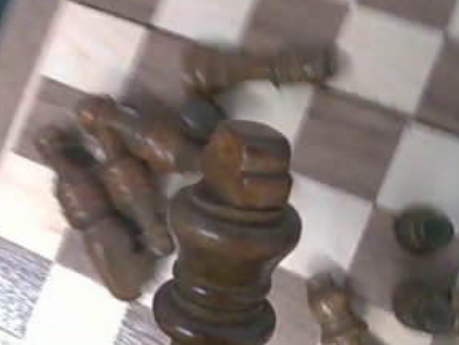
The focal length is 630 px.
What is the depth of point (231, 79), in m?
0.20
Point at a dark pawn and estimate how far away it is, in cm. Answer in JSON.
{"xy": [424, 230], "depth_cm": 18.3}
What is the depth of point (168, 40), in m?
0.21
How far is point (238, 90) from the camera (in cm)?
20.8
